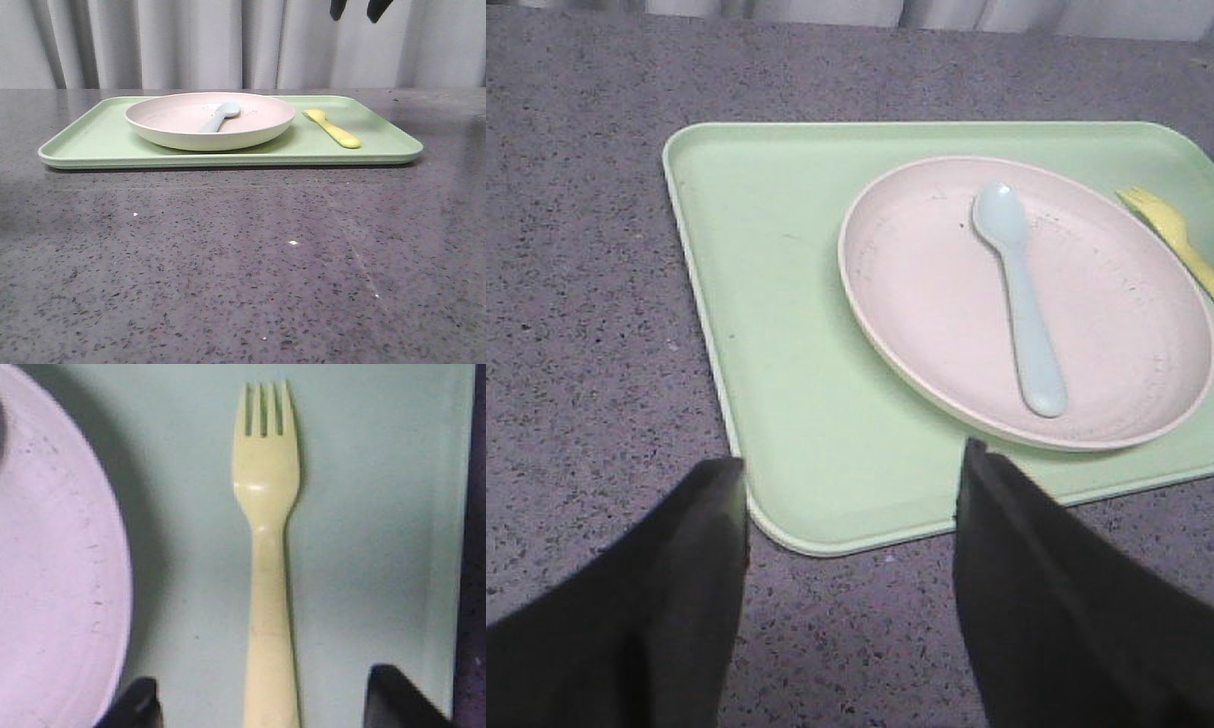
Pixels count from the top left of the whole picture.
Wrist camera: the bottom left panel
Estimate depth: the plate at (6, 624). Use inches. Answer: That's 10.4 inches.
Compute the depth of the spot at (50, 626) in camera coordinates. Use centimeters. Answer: Depth: 26.1 centimeters.
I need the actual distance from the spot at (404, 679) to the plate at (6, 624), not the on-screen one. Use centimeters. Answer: They're about 19.6 centimeters apart.
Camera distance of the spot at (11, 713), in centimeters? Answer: I'd estimate 26.1 centimeters.
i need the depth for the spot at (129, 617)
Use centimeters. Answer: The spot at (129, 617) sits about 23.6 centimeters away.
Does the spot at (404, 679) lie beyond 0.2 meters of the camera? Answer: no
